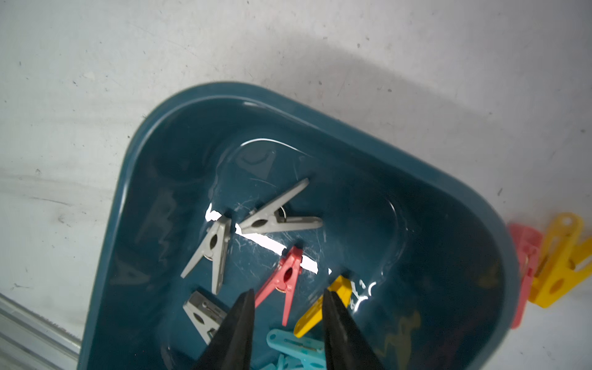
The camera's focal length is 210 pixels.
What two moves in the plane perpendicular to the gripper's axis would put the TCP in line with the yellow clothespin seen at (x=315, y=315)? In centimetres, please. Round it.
right by 2 centimetres, then down by 6 centimetres
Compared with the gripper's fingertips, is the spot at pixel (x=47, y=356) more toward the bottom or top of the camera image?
bottom
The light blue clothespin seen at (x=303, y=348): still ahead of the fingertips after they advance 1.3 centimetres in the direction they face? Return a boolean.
true
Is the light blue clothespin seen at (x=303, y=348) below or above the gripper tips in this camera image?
below
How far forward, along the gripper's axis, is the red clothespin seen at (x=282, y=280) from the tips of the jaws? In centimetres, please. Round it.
4 centimetres
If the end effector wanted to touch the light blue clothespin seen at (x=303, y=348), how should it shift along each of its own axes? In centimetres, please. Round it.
right by 1 centimetre, then down by 9 centimetres, then forward by 3 centimetres
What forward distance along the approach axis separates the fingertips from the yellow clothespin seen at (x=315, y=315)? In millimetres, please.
34 millimetres
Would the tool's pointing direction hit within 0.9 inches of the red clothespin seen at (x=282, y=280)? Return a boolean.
false
